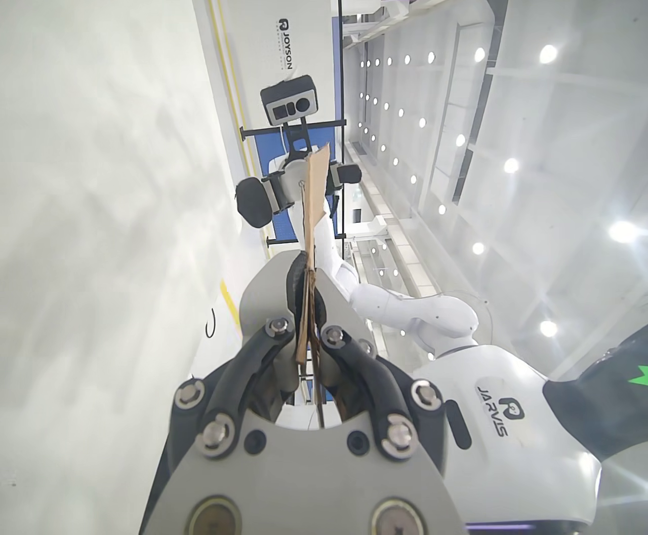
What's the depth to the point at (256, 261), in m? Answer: It's about 3.062 m away.
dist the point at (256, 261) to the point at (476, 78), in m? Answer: It comes to 5.100 m.
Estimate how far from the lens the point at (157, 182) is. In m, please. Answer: The camera is 0.312 m from the point at (157, 182).
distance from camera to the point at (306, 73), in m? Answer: It's about 2.303 m away.
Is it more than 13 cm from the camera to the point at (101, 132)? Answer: Yes.
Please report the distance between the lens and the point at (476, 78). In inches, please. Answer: Approximately 161.4 in.
